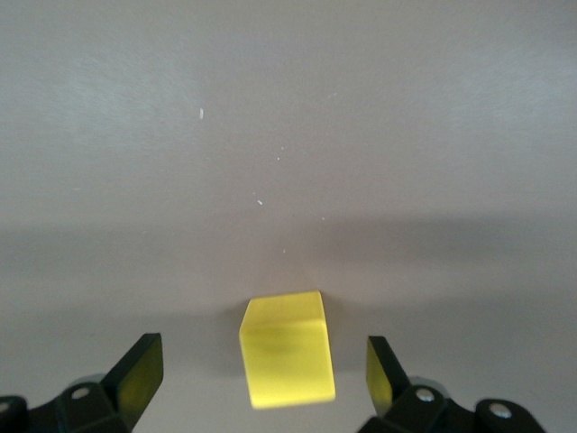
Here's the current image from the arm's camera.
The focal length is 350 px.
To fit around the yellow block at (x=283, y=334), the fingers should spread 4.7 cm.
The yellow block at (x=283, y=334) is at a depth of 18.9 cm.
